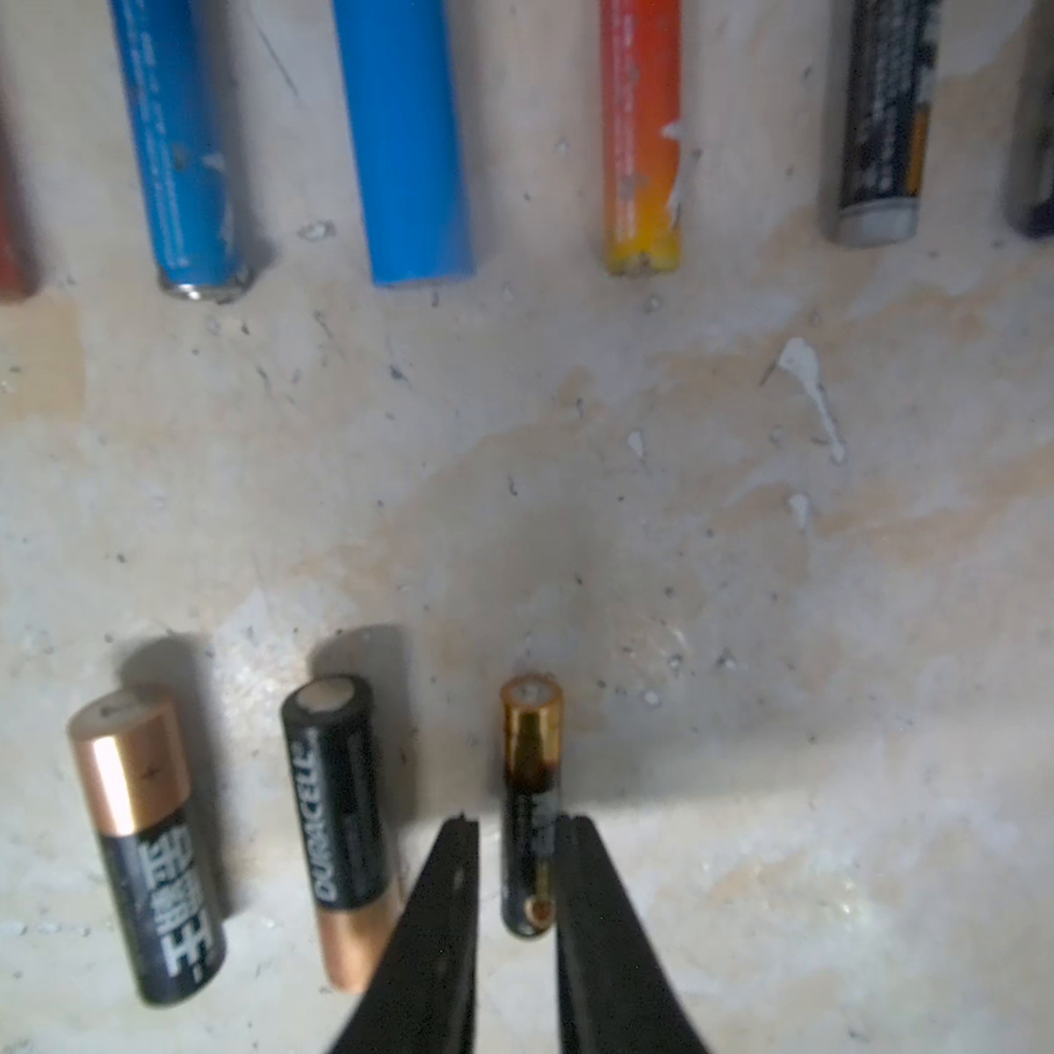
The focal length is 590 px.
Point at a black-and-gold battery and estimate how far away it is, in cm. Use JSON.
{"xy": [126, 730], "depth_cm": 8.6}
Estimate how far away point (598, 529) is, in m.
0.10
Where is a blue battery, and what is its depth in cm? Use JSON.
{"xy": [395, 49], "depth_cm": 6.7}
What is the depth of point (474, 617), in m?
0.10
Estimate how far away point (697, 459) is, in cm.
9.4
